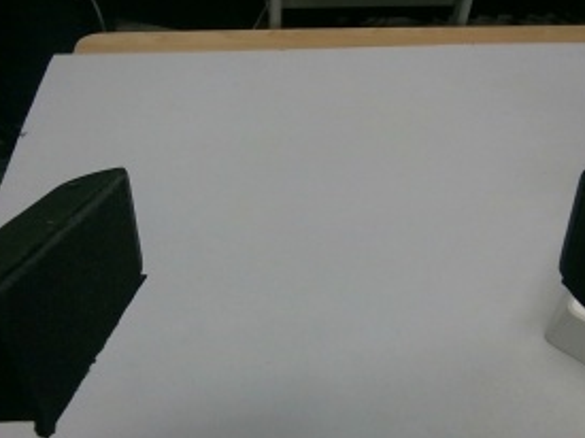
<question>In terms of depth, which comes first from the camera: the point at [396, 113] or the point at [266, 1]?</question>
<answer>the point at [396, 113]</answer>
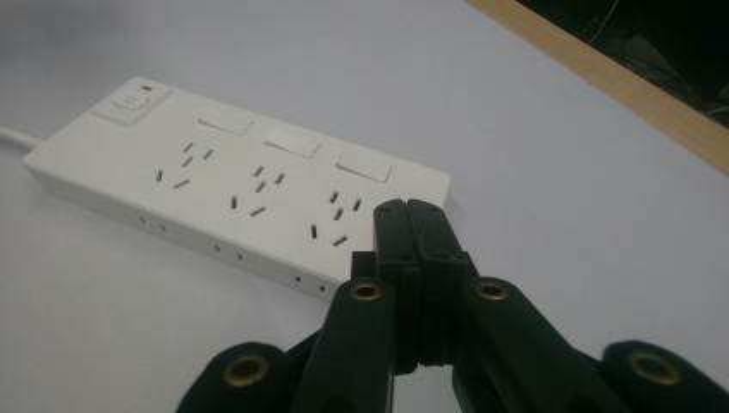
<question>In terms of depth, which comes first from the camera: the power strip located at [234, 183] or the point at [487, 133]?</question>
<answer>the power strip located at [234, 183]</answer>
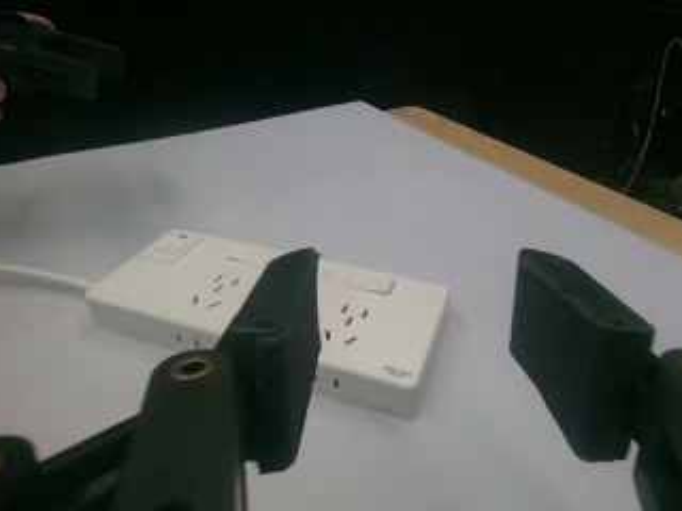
<question>In terms of depth, which comes first from the camera: the point at [412, 399] or the strip located at [235, 288]?</question>
<answer>the point at [412, 399]</answer>
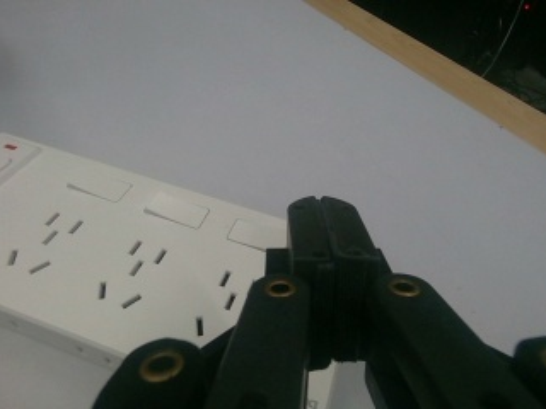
<question>In terms of depth, which comes first from the camera: the point at [309, 297] or the point at [2, 329]?</question>
<answer>the point at [309, 297]</answer>
